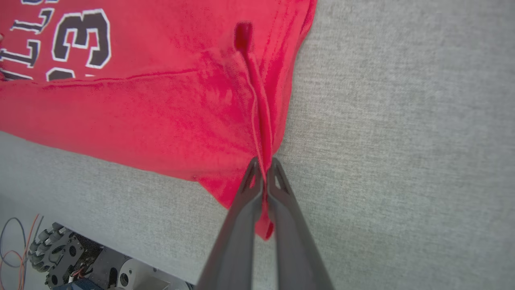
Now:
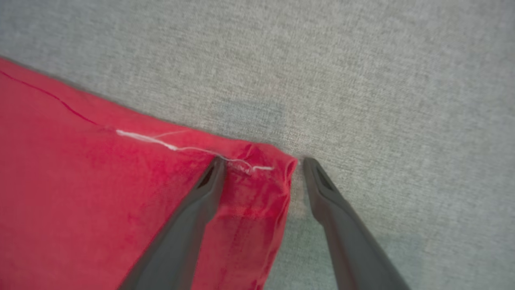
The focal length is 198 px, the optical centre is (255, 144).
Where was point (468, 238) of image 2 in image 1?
out of view
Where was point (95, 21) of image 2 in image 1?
out of view
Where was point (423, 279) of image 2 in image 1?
out of view
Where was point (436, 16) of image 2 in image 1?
out of view
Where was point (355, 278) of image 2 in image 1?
on the gripper
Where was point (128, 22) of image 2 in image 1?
out of view
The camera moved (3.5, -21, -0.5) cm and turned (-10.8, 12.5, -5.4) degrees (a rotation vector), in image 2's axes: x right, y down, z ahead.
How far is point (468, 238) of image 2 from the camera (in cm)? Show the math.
In image 1: out of view, so can't triangulate
Depth ≈ 10.3 cm
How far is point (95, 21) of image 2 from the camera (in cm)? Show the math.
In image 1: out of view, so can't triangulate
Depth ≈ 9.4 cm
